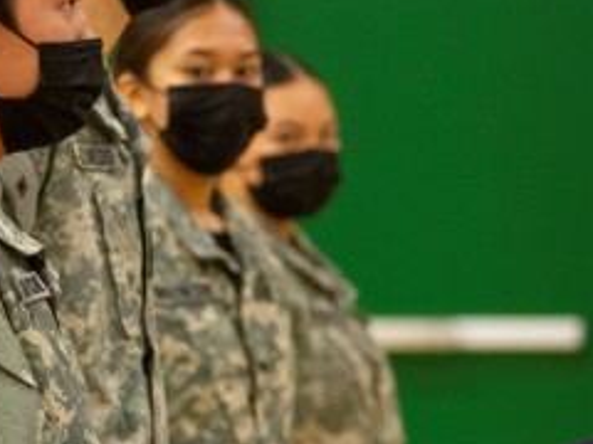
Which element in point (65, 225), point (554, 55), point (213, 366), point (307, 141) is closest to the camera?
point (65, 225)

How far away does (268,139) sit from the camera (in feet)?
32.8

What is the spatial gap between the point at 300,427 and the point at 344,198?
3.42 metres

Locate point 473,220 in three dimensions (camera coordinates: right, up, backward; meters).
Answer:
(0.50, 0.00, -12.45)

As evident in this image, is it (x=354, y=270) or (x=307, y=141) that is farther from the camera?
(x=354, y=270)

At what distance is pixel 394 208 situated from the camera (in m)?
12.5

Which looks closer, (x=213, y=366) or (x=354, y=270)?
(x=213, y=366)

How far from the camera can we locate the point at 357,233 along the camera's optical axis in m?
12.5

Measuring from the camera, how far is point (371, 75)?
12.4 m

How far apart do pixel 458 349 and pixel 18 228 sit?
7.18m

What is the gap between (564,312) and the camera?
12.4 meters

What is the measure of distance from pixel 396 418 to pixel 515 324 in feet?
9.24

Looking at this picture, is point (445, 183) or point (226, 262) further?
point (445, 183)

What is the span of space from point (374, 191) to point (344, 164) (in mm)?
149

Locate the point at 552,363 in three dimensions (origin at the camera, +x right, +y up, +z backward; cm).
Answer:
(72, -40, -1233)

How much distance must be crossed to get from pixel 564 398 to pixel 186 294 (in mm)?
4105

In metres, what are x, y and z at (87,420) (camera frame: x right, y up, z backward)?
(-0.23, -0.22, -4.94)

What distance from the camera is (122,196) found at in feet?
19.0

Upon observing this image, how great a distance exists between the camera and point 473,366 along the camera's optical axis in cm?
1237

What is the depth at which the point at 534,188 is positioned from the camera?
1238cm

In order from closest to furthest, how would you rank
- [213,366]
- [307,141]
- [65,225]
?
[65,225] → [213,366] → [307,141]

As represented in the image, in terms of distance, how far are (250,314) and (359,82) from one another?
4.00 meters

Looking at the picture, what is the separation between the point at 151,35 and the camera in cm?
867
